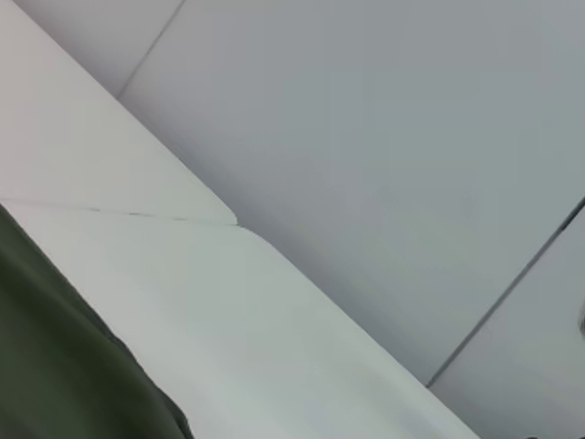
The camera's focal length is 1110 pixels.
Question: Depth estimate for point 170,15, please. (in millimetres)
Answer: approx. 991 millimetres

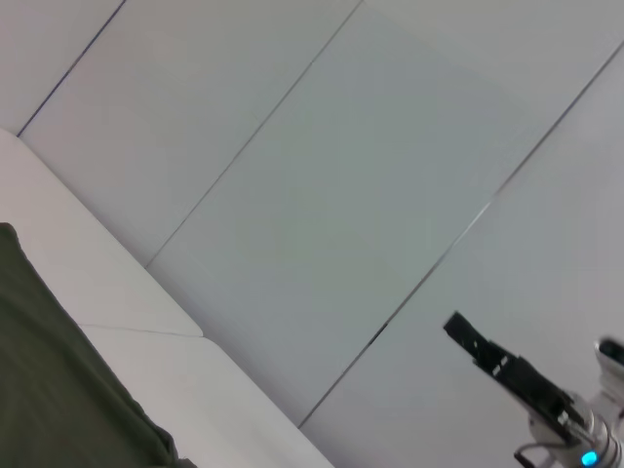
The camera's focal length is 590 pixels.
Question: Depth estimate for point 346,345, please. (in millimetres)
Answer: approx. 910 millimetres

